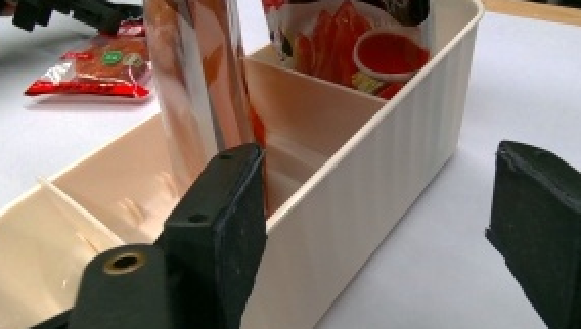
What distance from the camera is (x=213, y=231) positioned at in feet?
0.23

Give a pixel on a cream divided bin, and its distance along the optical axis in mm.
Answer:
[399, 133], 178 mm

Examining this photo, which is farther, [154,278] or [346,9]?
[346,9]

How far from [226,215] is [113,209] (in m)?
0.20

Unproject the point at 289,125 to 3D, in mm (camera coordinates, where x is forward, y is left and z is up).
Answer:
(278, 0, 24)

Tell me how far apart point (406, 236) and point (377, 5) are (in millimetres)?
117

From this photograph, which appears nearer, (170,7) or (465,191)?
(170,7)

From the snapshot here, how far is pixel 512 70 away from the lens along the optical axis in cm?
31.5

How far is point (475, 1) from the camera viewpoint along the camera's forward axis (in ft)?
0.69

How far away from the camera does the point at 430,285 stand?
20.6 cm

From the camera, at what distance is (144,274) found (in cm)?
6.6

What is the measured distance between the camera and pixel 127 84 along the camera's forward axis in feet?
1.22

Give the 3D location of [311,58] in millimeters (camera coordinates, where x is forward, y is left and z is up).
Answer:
(253, -13, 61)

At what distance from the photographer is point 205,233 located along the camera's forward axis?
6.9 centimetres

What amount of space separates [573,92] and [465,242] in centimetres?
15.5

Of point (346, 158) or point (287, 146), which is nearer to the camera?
point (346, 158)

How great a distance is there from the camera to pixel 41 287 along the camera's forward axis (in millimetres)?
227

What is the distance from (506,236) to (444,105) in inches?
5.07
